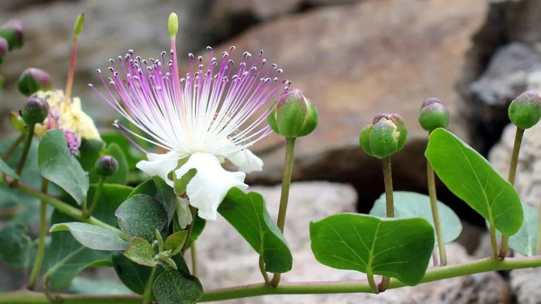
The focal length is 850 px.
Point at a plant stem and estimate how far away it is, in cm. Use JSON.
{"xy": [284, 194], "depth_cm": 24.9}
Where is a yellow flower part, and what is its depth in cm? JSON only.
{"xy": [66, 115], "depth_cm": 31.4}
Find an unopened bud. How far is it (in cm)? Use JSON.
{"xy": [293, 115], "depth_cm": 24.3}
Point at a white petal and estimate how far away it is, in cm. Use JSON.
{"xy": [209, 183], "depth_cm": 23.7}
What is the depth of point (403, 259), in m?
0.244
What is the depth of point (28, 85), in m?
0.320
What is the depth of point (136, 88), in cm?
26.0
